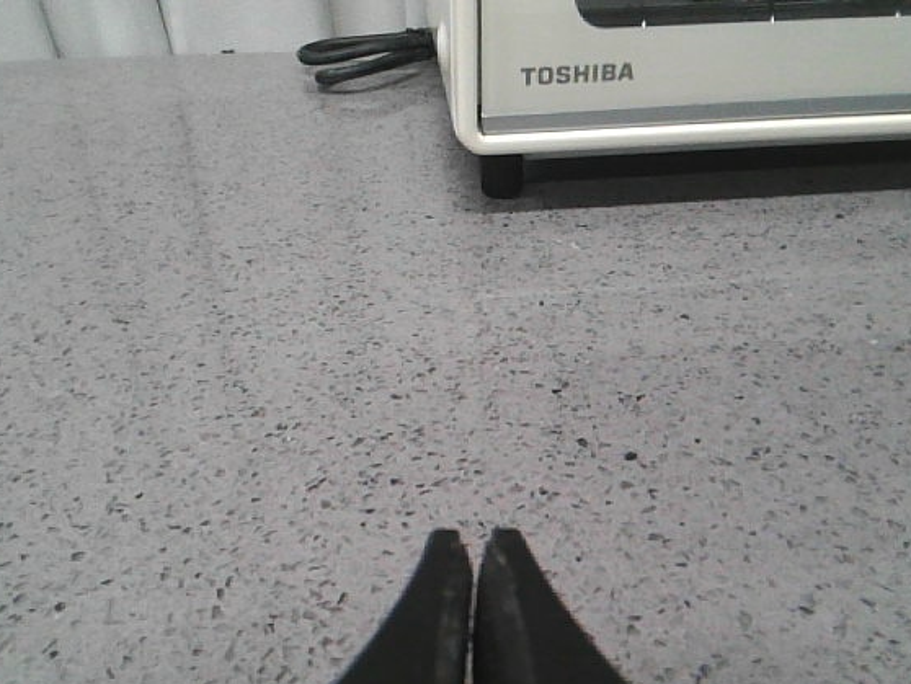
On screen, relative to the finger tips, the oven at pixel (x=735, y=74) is higher.
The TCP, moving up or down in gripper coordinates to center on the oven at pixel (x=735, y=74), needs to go 6.6 cm up.
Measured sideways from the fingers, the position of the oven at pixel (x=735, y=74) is 9.4 cm right.
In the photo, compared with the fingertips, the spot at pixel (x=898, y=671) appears lower.
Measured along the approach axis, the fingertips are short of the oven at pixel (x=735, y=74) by 20.0 cm.
